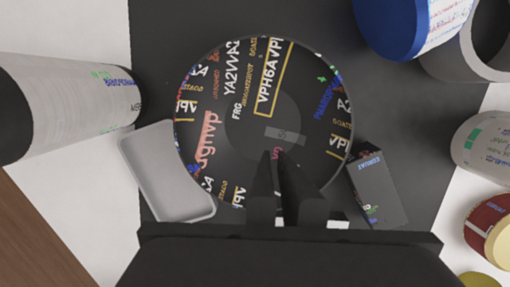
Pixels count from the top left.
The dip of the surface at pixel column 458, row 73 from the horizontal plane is 90°.
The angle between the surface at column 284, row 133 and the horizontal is 0°.
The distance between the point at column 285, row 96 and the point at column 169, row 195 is 7.1 inches.
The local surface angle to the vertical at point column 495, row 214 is 0°.
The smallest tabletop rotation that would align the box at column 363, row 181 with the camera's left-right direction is 63°.
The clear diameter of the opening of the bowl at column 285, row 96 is 6.2 inches.
